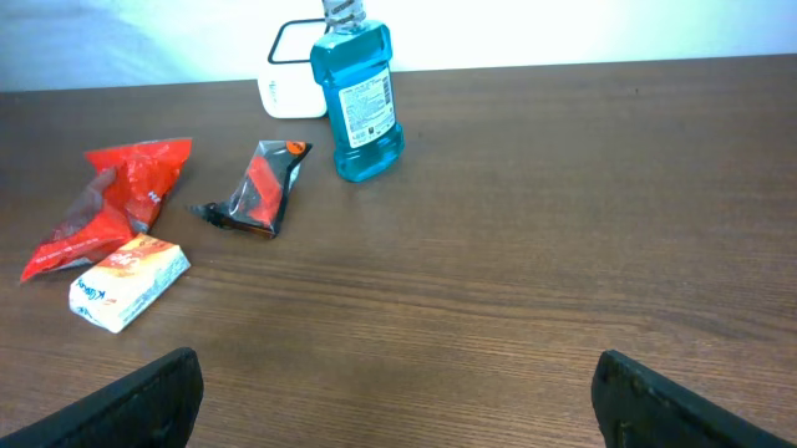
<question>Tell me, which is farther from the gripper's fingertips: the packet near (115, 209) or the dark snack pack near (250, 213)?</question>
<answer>the packet</answer>
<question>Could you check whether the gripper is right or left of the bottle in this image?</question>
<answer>right</answer>
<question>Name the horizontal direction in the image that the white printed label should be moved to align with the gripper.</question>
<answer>right</answer>
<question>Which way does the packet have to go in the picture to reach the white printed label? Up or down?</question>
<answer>up</answer>
